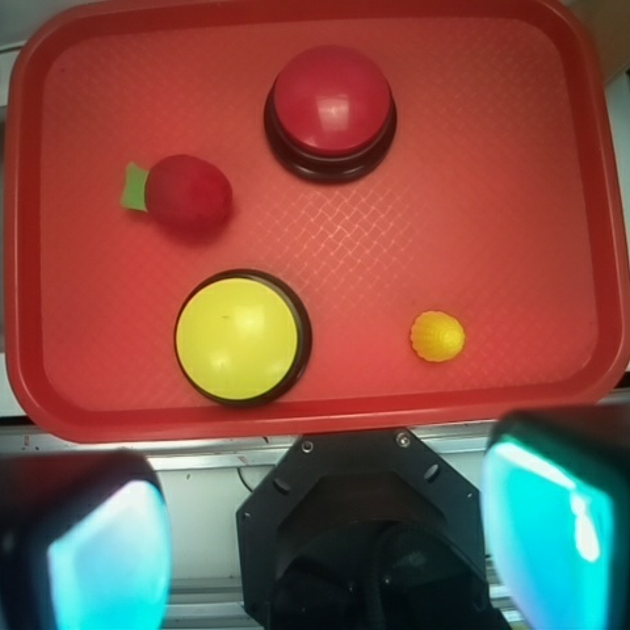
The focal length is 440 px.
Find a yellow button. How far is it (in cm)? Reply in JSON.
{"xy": [239, 339], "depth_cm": 24.2}
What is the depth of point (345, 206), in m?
0.282
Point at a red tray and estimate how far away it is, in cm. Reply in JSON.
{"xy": [326, 400], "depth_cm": 27.4}
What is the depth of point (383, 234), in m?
0.282
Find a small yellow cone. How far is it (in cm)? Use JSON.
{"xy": [436, 336], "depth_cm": 24.5}
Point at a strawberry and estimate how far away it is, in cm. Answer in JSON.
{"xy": [188, 193], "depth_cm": 23.1}
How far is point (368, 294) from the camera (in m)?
0.279
